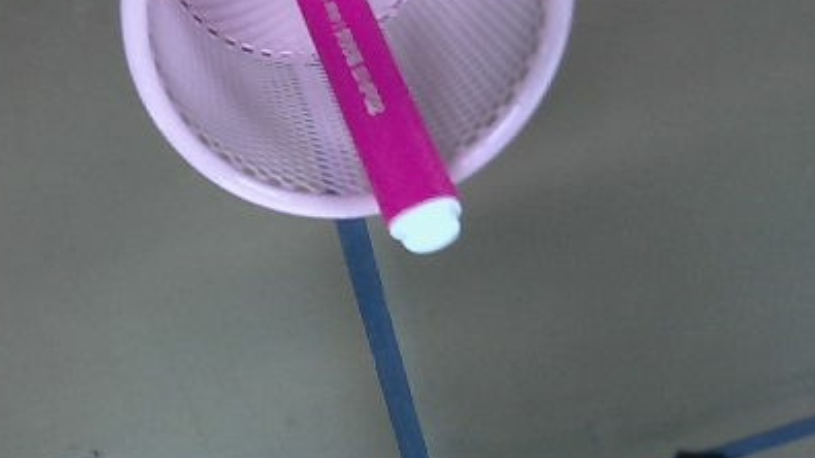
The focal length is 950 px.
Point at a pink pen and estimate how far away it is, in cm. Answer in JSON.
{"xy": [349, 64], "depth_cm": 20.6}
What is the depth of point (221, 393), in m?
0.34
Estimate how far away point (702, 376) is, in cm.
36.9
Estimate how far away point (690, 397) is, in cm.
37.2
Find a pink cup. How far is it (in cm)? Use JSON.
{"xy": [525, 52], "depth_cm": 20.3}
